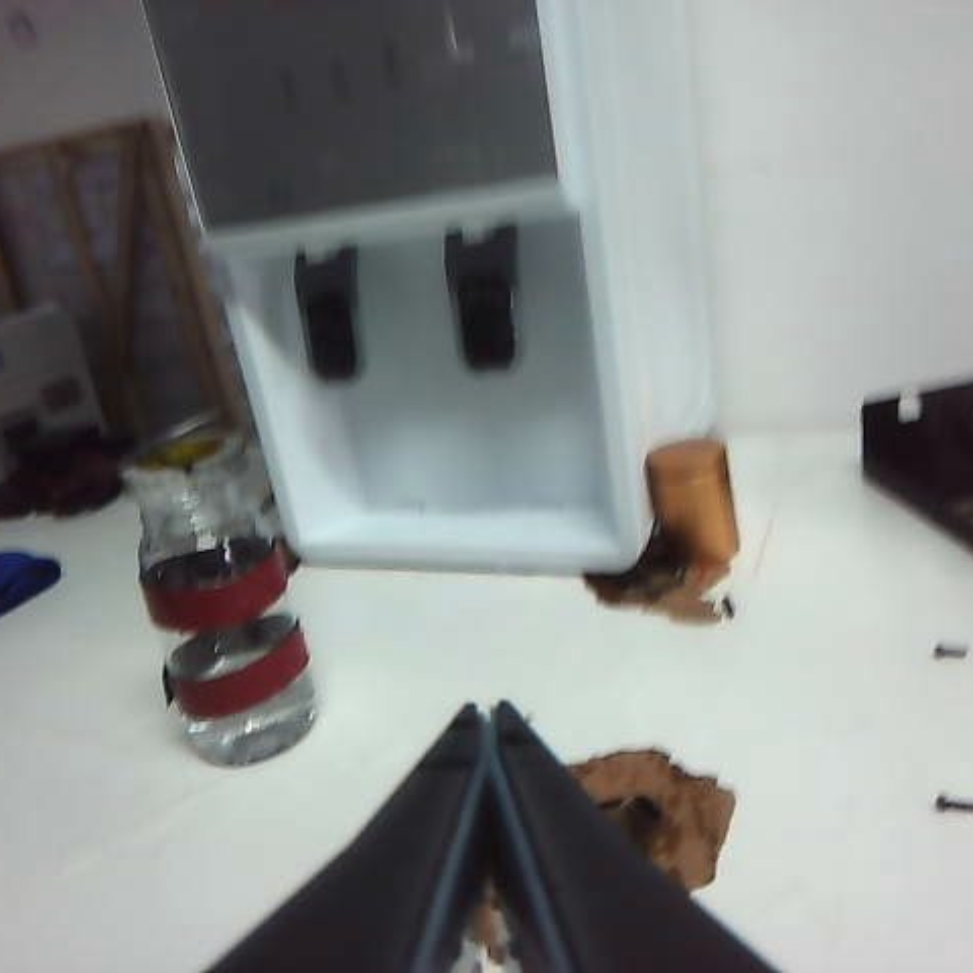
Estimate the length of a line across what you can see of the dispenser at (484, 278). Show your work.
True size: about 32.2 cm
Edge pixels: (222, 297), (699, 263)
Apparent size = sqrt((699 - 222)^2 + (297 - 263)^2) = 478 px
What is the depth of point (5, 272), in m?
2.57
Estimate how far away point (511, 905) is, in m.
0.07
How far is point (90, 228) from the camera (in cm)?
233.4
